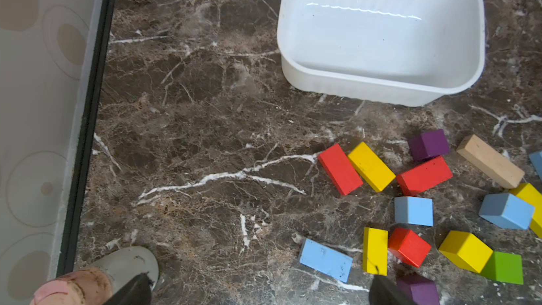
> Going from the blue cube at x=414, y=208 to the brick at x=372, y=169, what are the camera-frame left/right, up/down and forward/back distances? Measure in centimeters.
left: 3.7 centimetres, up: 4.3 centimetres, forward: 2.5 centimetres
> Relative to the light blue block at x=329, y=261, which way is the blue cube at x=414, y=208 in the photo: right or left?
right
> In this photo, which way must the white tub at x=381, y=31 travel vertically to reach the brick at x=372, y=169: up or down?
down
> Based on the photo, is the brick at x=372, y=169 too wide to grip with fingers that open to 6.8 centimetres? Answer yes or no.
no
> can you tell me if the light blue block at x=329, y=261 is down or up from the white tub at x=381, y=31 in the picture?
down
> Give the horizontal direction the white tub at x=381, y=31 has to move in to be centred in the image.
left
